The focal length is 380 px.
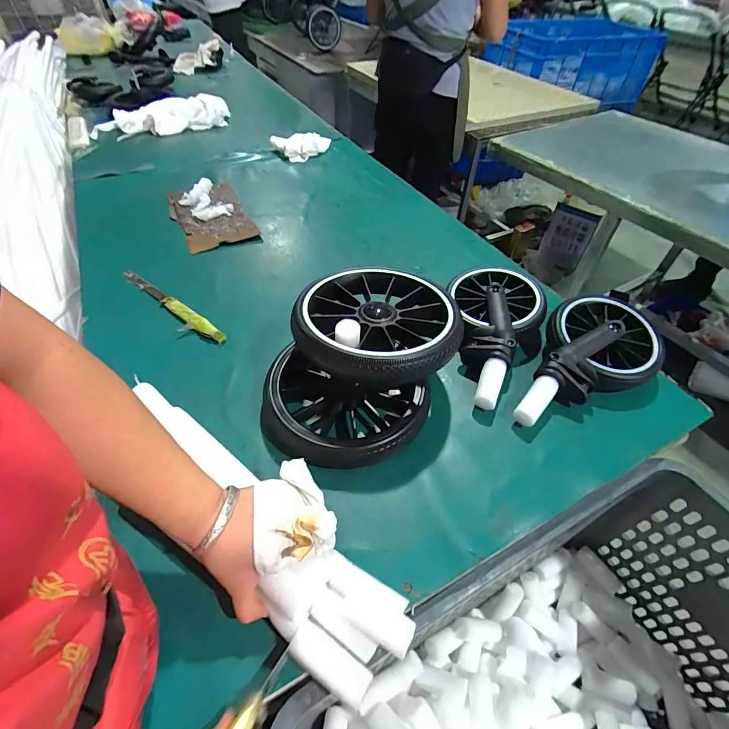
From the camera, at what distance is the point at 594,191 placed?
3.843ft

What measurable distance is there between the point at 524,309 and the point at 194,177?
2.871ft

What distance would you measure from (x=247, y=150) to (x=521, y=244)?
1314 millimetres

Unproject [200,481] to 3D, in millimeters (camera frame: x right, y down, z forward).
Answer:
(-153, 109, 358)

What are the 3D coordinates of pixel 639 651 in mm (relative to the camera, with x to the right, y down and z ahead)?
(446, 465, 623)

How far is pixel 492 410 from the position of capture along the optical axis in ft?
1.821

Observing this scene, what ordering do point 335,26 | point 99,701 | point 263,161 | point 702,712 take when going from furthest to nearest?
1. point 335,26
2. point 263,161
3. point 702,712
4. point 99,701

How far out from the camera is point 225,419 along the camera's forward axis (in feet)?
1.735

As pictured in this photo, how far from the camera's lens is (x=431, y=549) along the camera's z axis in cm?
43.2

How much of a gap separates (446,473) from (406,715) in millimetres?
316

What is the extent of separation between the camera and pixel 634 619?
0.650 meters

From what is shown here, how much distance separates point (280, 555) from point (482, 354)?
388 millimetres

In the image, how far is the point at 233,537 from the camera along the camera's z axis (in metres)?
0.354

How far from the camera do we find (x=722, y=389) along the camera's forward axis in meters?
1.362

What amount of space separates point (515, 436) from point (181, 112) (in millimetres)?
1301

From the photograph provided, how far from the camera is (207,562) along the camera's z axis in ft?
1.161

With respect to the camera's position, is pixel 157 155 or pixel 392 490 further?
pixel 157 155

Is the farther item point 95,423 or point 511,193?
point 511,193

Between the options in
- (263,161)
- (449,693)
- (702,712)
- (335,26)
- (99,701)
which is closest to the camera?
(99,701)

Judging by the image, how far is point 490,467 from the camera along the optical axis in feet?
1.644

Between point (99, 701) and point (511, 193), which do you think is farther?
point (511, 193)

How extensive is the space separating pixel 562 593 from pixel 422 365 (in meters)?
0.551

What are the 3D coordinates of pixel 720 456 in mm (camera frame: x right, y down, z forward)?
(1257, 325, 1357)
